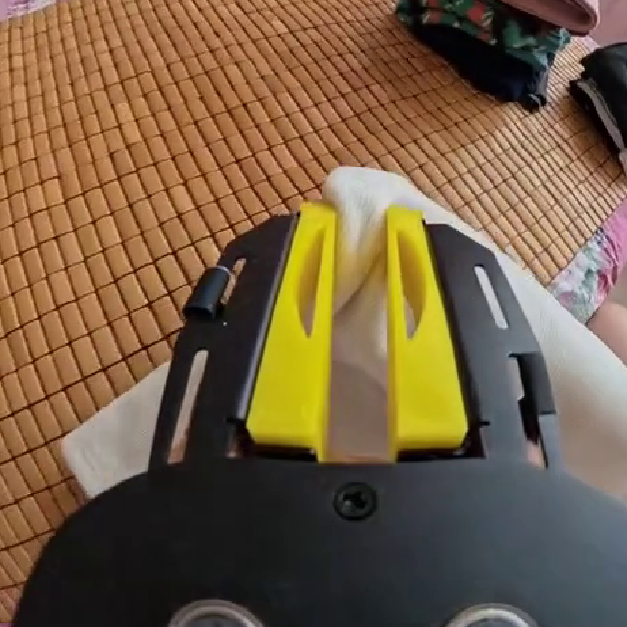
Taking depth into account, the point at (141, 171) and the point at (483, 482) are 458mm apart.
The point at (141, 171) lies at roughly 406mm from the camera.
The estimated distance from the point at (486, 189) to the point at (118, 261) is 478mm.
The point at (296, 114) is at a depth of 464mm.
